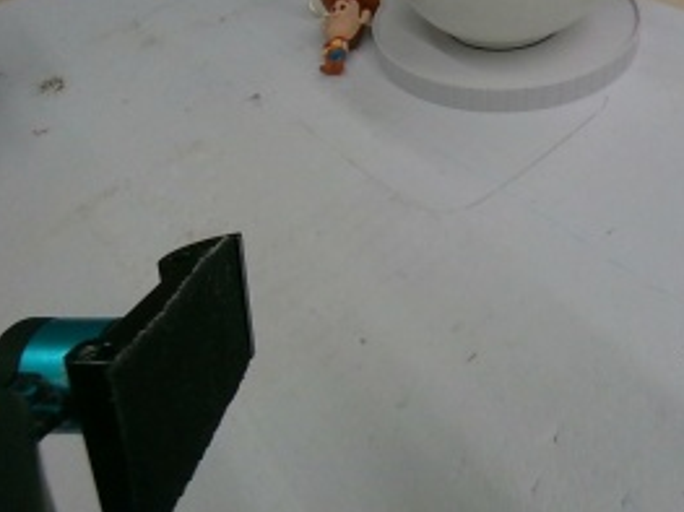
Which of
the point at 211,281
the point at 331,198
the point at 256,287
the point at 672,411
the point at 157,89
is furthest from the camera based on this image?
the point at 157,89

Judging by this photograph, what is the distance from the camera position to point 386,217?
0.270 meters

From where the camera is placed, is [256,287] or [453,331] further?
[256,287]

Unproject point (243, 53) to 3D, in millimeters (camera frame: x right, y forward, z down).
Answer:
(-66, 396, -140)

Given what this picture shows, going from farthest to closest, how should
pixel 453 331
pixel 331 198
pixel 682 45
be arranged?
pixel 682 45 → pixel 331 198 → pixel 453 331

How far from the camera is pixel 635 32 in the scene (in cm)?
30.8

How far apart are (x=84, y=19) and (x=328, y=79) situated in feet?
0.800

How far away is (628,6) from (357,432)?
0.995 feet

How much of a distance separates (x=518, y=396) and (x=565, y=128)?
0.509 ft

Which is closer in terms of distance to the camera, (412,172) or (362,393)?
(362,393)

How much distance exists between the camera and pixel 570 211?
0.249 m

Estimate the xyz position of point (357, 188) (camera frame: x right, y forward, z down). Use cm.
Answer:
(0.9, 28.7, -3.4)

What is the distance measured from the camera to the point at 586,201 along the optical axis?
0.251 meters

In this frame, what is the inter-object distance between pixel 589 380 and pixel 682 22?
267 mm

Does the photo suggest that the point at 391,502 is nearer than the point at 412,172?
Yes

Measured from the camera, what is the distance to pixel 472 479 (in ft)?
0.612

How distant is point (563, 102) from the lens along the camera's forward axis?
296 millimetres

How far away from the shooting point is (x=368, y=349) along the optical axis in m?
0.227

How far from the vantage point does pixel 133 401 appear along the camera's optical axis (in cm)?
7.0

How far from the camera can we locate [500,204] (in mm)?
260

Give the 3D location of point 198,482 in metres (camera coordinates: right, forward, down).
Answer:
(-0.049, 0.208, 0.079)

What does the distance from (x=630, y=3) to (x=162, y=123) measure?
299 millimetres

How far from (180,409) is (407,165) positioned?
22.9cm
